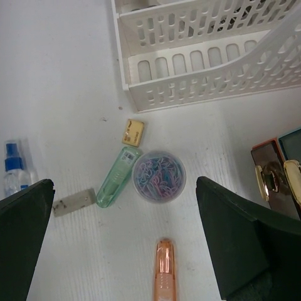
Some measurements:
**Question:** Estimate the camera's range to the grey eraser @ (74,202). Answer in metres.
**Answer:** Approx. 0.321 metres

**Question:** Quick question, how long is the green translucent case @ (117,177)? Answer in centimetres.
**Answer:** Approx. 8.6 centimetres

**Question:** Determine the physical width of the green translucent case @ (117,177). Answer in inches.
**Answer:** Approx. 1.0 inches

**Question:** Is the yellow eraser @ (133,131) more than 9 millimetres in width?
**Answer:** Yes

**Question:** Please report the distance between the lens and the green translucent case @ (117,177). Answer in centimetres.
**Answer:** Approx. 31.4 centimetres

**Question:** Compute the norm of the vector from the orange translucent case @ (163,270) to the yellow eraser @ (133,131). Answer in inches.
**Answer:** Approx. 6.8 inches

